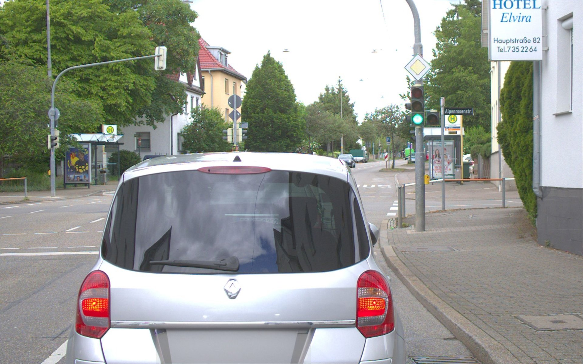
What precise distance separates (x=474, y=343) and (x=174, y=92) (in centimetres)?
6249

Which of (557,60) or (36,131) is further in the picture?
(36,131)

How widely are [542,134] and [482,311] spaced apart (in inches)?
295

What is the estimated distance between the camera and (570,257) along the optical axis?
14816mm

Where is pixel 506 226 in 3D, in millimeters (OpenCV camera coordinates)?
(4537, 992, 21724)

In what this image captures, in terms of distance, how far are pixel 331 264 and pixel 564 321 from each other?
16.8 ft

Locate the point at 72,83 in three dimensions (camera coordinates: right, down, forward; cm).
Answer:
(-1110, -484, 5324)

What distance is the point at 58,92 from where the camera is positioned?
170 feet

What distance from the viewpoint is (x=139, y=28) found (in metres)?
63.5

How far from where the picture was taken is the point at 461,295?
36.8 ft

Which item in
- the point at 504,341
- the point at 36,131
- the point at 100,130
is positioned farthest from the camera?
the point at 100,130

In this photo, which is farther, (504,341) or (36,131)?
(36,131)

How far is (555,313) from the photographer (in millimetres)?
9727

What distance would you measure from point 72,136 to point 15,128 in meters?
2.70

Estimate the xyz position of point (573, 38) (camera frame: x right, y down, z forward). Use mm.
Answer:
(4259, -2076, 15585)

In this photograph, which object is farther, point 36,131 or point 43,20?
point 43,20

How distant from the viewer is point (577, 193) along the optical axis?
1481cm

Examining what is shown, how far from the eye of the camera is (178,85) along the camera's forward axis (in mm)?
69434

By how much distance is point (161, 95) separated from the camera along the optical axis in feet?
220

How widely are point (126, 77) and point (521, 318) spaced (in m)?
53.8

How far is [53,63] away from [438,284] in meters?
54.7

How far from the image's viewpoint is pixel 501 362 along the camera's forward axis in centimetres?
762

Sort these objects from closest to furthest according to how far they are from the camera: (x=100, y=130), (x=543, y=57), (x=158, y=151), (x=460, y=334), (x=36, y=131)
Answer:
1. (x=460, y=334)
2. (x=543, y=57)
3. (x=36, y=131)
4. (x=100, y=130)
5. (x=158, y=151)
